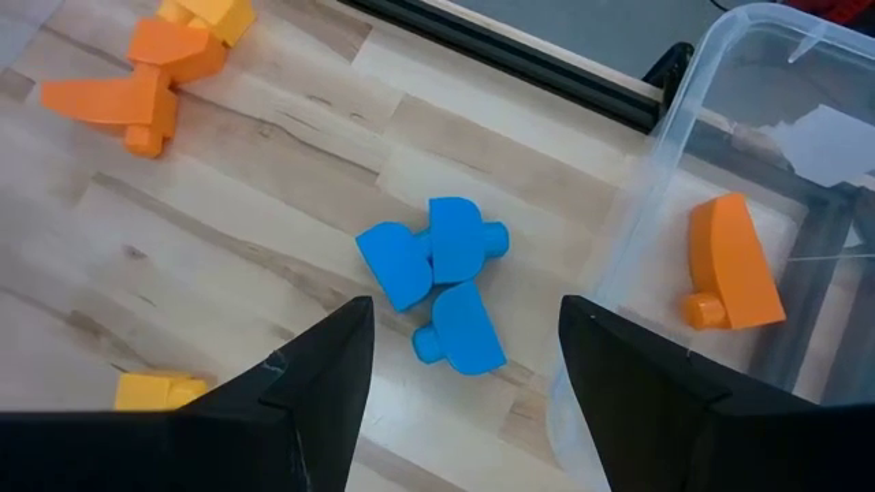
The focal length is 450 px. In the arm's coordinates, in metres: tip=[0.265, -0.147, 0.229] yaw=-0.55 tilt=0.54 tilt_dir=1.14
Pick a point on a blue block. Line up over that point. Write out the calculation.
Blue block: at (460, 339)
Spot straight below the gripper: (472, 322)
Offset right in the picture ≈ -0.009 m
Offset up in the picture ≈ -0.012 m
Picture right, in the arm's axes = (cos(yaw), sin(yaw)) = (cos(-0.55), sin(-0.55)) = (0.853, -0.523)
Picture up, in the arm's axes = (-sin(yaw), cos(yaw)) = (0.523, 0.853)
Move = offset right × picture right + offset up × picture up = -0.009 × (0.853, -0.523) + (-0.012) × (0.523, 0.853) = (-0.014, -0.006) m
New position = tip + move = (0.265, -0.147) + (-0.014, -0.006) = (0.251, -0.153) m
Distance to move = √((-0.014)² + (-0.006)²) = 0.015 m
Lined up already (within 0.02 m)? 0.015 < 0.02, so yes
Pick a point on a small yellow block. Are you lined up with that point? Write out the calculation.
Small yellow block: at (151, 391)
Spot straight below the gripper: (472, 322)
Offset right in the picture ≈ -0.229 m
Offset up in the picture ≈ -0.050 m
Picture right, in the arm's axes = (cos(yaw), sin(yaw)) = (cos(-0.55), sin(-0.55)) = (0.853, -0.523)
Picture up, in the arm's axes = (-sin(yaw), cos(yaw)) = (0.523, 0.853)
Move = offset right × picture right + offset up × picture up = -0.229 × (0.853, -0.523) + (-0.050) × (0.523, 0.853) = (-0.221, 0.077) m
New position = tip + move = (0.265, -0.147) + (-0.221, 0.077) = (0.044, -0.070) m
Distance to move = √((-0.221)² + 0.077²) = 0.234 m
Lined up (within 0.02 m)? 0.234 ≥ 0.02, so no
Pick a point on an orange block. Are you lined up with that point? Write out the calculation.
Orange block: at (733, 302)
Spot straight below the gripper: (472, 322)
Offset right in the picture ≈ 0.184 m
Offset up in the picture ≈ 0.013 m
Picture right, in the arm's axes = (cos(yaw), sin(yaw)) = (cos(-0.55), sin(-0.55)) = (0.853, -0.523)
Picture up, in the arm's axes = (-sin(yaw), cos(yaw)) = (0.523, 0.853)
Move = offset right × picture right + offset up × picture up = 0.184 × (0.853, -0.523) + 0.013 × (0.523, 0.853) = (0.164, -0.085) m
New position = tip + move = (0.265, -0.147) + (0.164, -0.085) = (0.429, -0.232) m
Distance to move = √(0.164² + (-0.085)²) = 0.185 m
Lined up (within 0.02 m)? 0.185 ≥ 0.02, so no
